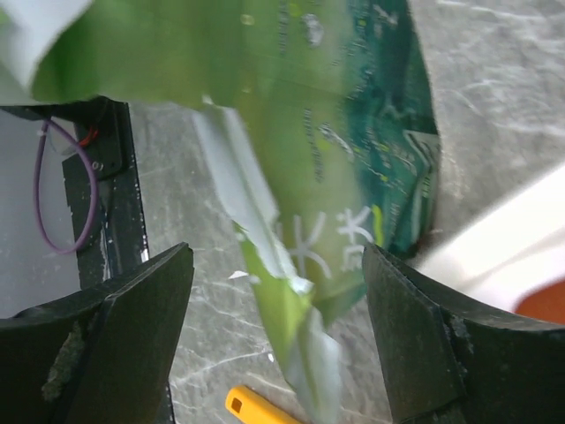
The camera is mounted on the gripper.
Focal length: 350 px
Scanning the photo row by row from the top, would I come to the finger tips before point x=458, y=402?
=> Yes.
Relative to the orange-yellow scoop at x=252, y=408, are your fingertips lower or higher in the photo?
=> Higher.
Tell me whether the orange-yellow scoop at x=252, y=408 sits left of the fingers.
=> Yes.
